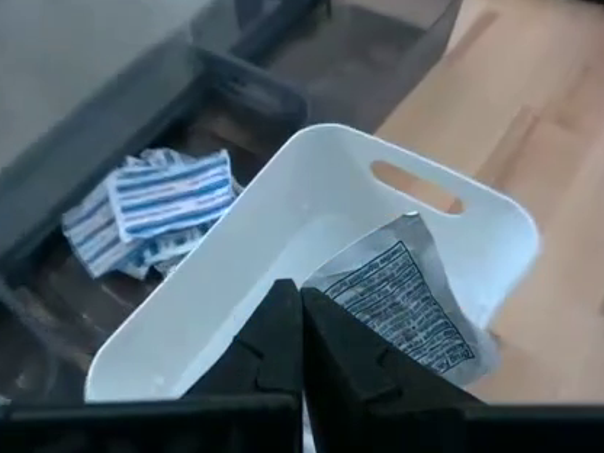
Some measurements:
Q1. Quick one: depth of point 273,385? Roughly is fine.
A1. Looks like 62 millimetres.

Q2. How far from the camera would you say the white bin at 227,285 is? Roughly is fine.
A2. Depth: 275 millimetres.

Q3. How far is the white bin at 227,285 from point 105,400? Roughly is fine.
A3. The distance is about 95 millimetres.

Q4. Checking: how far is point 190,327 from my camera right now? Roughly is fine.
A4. Depth: 265 millimetres.

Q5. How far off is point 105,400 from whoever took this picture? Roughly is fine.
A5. It's 203 millimetres away.

